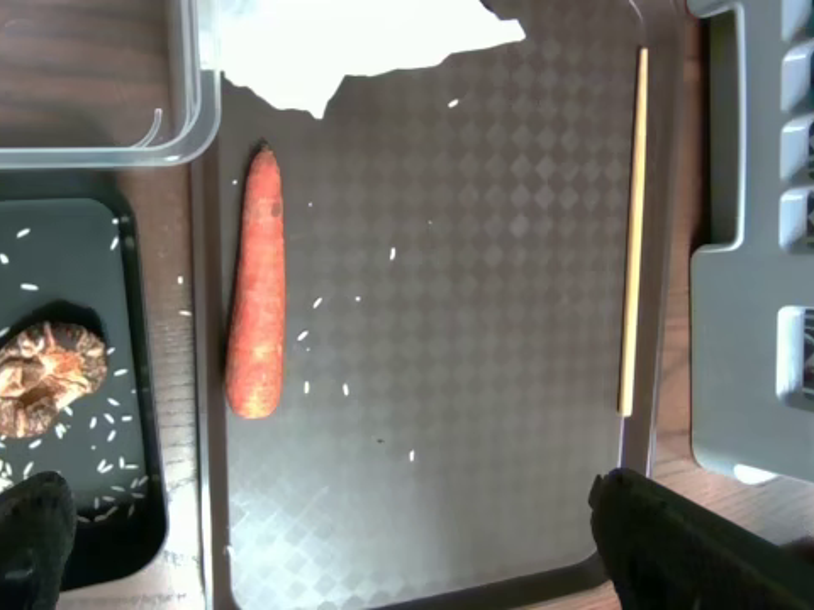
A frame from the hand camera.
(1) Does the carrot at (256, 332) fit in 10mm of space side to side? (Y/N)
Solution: N
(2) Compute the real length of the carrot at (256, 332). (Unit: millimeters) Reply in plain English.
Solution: At full length, the carrot at (256, 332) measures close to 140mm.
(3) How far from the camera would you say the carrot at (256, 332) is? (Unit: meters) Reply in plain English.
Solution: The camera is separated from the carrot at (256, 332) by 0.28m.
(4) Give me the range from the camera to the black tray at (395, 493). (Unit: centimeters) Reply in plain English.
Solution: From the viewpoint of this photo, the black tray at (395, 493) is 34cm away.
